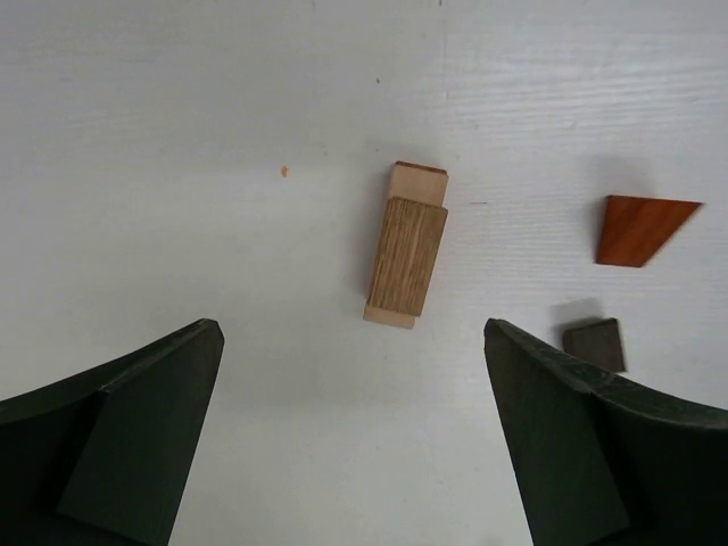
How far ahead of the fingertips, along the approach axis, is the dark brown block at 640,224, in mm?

Approximately 88 millimeters

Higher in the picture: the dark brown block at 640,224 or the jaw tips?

The dark brown block at 640,224

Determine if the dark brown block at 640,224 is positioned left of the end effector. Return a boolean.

False

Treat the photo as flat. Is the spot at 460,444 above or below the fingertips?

Below

